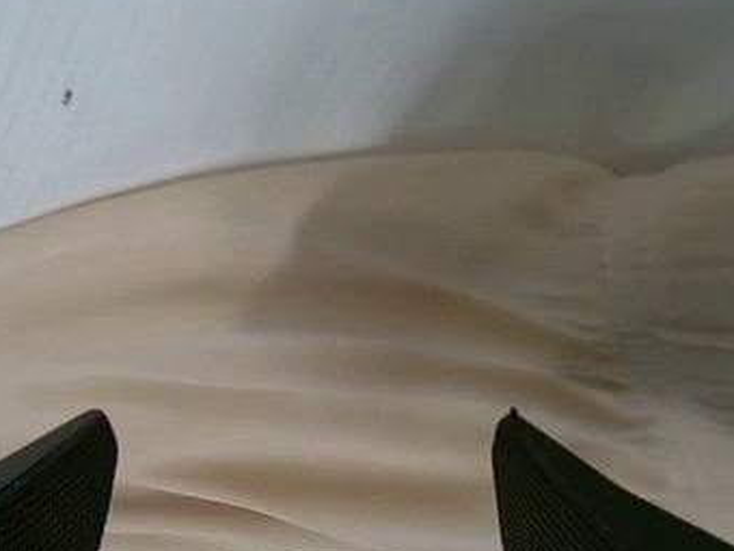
Operator: What's the range from the camera to the wrinkled trousers at pixel x=359, y=299 (millimetres)?
Robot: 183 mm
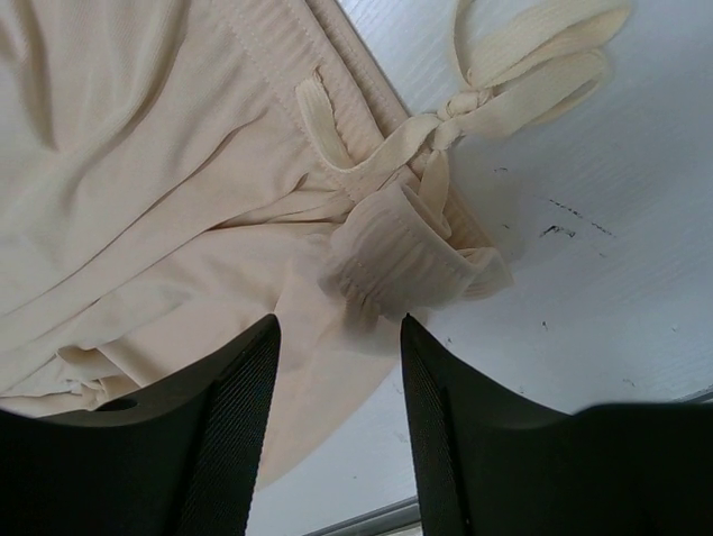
Operator: What's the range from the camera to the drawstring bow at pixel x=526, y=71 (millimetres)?
Robot: 170 mm
